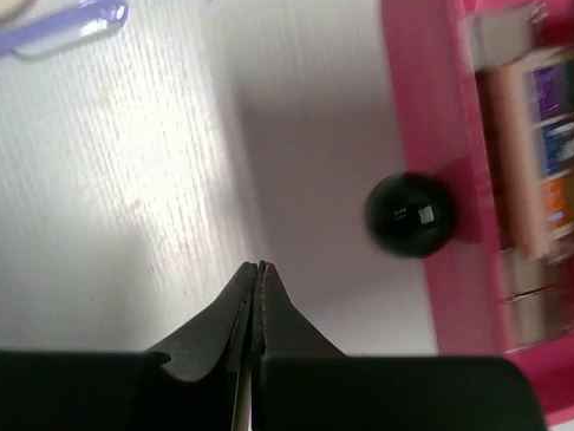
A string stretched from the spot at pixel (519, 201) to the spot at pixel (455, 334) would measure 5.5 centimetres.
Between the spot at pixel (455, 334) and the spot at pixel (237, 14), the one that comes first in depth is the spot at pixel (455, 334).
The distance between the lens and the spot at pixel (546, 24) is 16.5 centimetres.
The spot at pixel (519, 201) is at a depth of 16.3 centimetres.
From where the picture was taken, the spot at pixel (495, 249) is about 15.0 centimetres away.
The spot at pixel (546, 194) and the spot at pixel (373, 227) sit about 6.2 centimetres from each other.
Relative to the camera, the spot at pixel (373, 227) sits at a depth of 15.8 centimetres.
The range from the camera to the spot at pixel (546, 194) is 16.2 centimetres.
